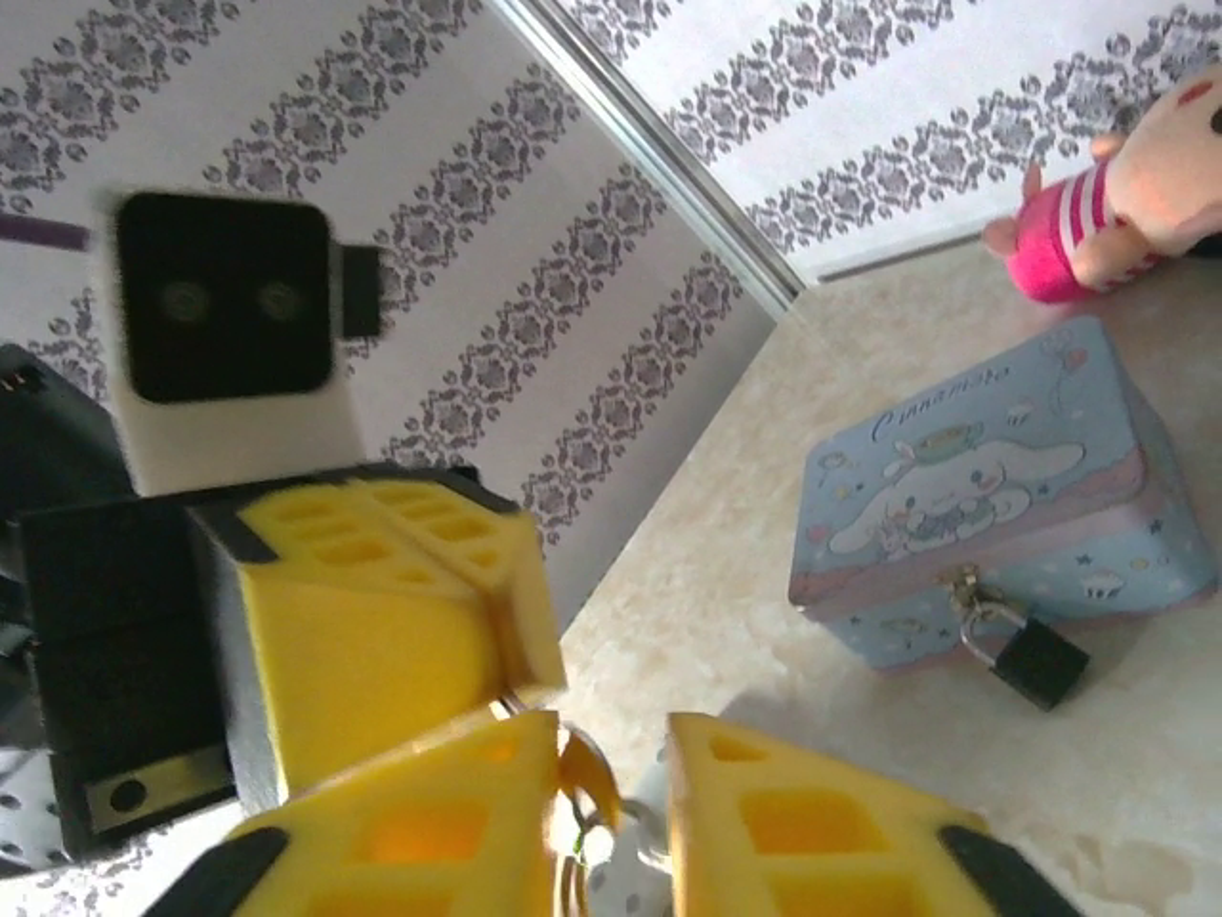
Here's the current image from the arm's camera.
**Question:** please estimate depth for the padlock located at (1035, 660)
A. 33.0 cm
B. 22.6 cm
C. 15.5 cm
**Answer:** A

**Question:** How wide must the gripper open to fit around the padlock located at (1035, 660)?
A. 0.4 cm
B. 3.0 cm
C. 0.7 cm
D. 1.5 cm
**Answer:** B

**Question:** Now find how far the padlock located at (1035, 660) is from the pale blue box located at (993, 488).
A. 32.9 cm
B. 7.8 cm
C. 16.1 cm
**Answer:** B

**Question:** Give me the depth of the pale blue box located at (993, 488).
A. 34.1 cm
B. 52.3 cm
**Answer:** A

